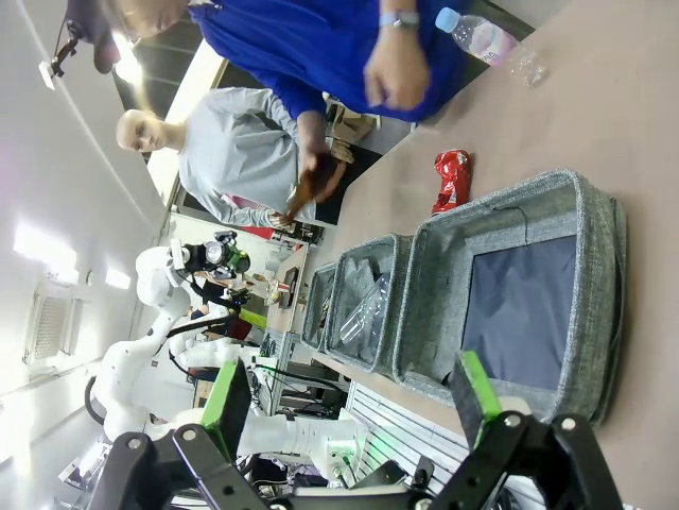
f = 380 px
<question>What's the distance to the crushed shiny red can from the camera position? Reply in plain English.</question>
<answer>The distance between the camera and the crushed shiny red can comes out to 579 mm.</answer>
